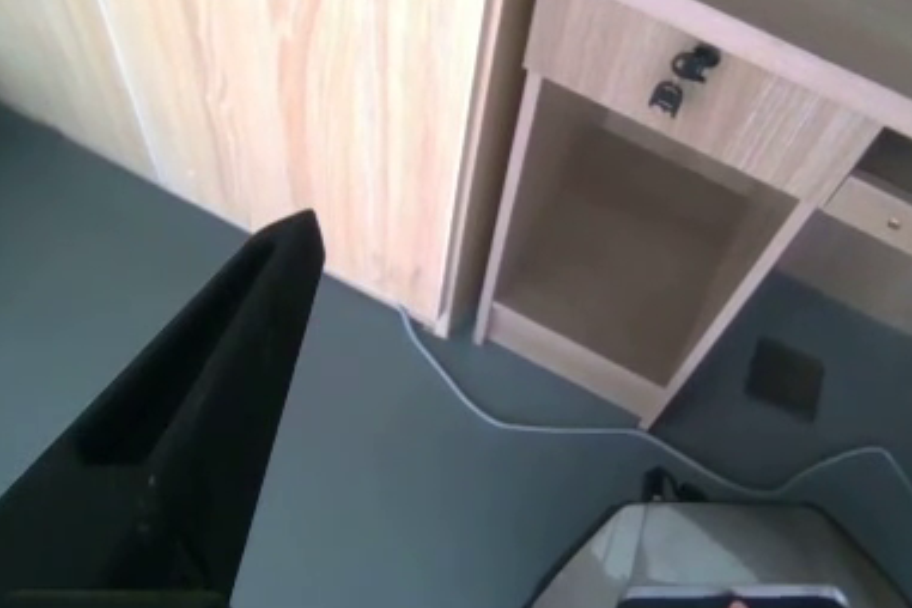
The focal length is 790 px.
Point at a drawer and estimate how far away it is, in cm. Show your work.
Position in the image: (755, 120)
Edges: (534, 18), (811, 148)
Apparent size = sqrt((811 - 534)**2 + (148 - 18)**2) = 306 px
Physical size ~ 23.6 cm
Distance from the camera = focal length * physical size / apparent size = 790 * 23.6 / 306 = 60.9 cm
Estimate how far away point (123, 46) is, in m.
0.83
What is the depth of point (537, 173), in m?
0.85
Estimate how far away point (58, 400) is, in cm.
92.3
